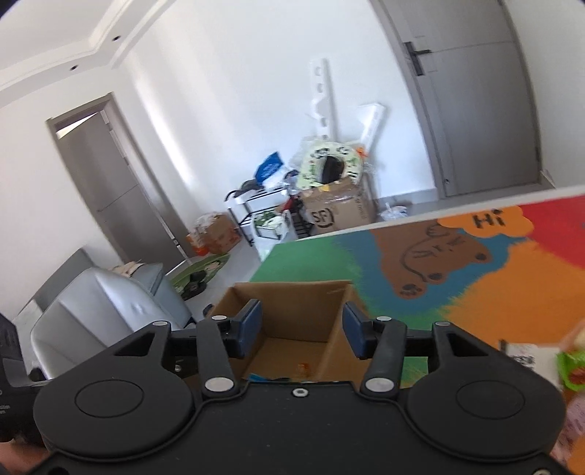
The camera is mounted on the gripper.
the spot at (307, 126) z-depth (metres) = 1.8
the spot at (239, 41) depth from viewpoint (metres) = 1.5
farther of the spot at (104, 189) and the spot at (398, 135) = spot at (104, 189)
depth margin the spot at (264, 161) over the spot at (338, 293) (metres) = 1.8
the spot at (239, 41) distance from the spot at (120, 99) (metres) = 1.5
